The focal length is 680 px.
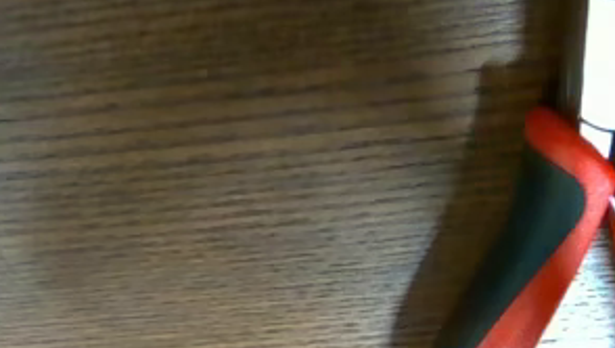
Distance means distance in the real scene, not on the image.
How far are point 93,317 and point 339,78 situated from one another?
2.21 inches

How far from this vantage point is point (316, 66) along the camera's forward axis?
0.092m

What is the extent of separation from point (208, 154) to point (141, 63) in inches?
0.63

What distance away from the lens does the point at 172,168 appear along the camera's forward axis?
3.84 inches

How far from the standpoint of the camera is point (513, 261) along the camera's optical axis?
0.096 m

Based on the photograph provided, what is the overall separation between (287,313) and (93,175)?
3.8 cm

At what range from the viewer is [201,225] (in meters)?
0.102

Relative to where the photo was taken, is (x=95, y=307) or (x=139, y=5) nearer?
(x=139, y=5)

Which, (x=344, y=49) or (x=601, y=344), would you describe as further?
(x=601, y=344)

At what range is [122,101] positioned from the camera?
93 mm

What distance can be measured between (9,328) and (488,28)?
0.288 feet

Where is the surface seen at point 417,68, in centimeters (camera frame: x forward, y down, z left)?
(9.3, -1.4, -1.5)

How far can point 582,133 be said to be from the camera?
0.088m

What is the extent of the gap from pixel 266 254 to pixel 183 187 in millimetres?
17

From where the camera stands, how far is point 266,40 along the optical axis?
3.54 inches

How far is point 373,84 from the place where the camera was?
0.094 metres

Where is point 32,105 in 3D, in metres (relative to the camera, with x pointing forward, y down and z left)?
(0.092, -0.009, 0.038)

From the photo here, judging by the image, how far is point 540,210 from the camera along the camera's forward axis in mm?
92

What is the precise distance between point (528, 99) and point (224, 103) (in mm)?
42

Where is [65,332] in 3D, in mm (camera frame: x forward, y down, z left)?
(110, 26, 40)
